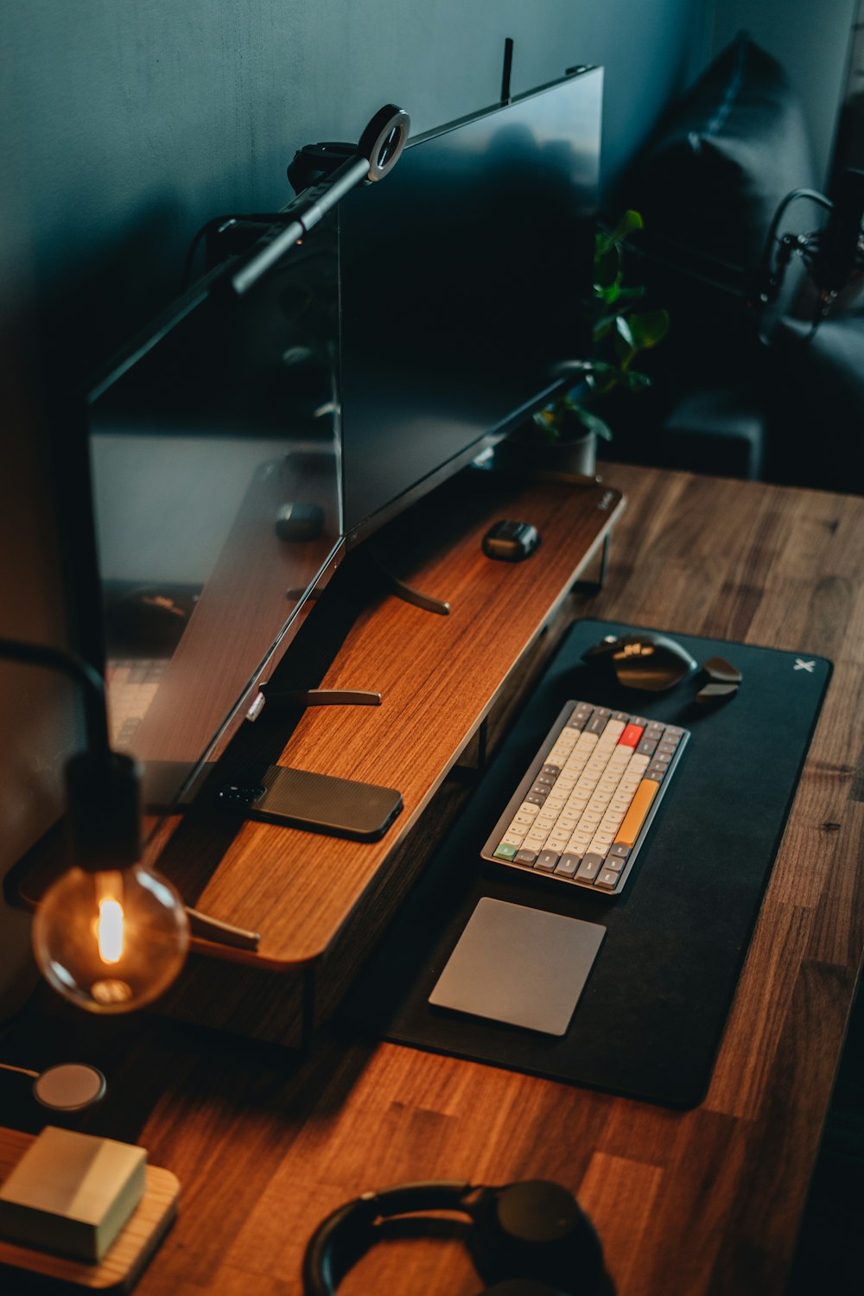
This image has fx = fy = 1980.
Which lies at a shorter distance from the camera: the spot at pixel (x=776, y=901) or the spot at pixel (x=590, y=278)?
Going with the spot at pixel (x=776, y=901).
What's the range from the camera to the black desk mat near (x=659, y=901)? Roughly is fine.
Maybe 1.9 m.
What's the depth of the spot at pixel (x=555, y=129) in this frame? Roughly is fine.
Roughly 2.2 m from the viewpoint.
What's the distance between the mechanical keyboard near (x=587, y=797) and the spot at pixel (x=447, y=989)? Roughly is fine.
Straight line: 0.3 m.
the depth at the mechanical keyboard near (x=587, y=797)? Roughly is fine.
About 2.0 m.
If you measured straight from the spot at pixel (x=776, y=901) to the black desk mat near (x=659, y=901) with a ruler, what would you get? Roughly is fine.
~0.1 m
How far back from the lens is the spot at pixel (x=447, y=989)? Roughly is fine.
The depth is 1.7 m.
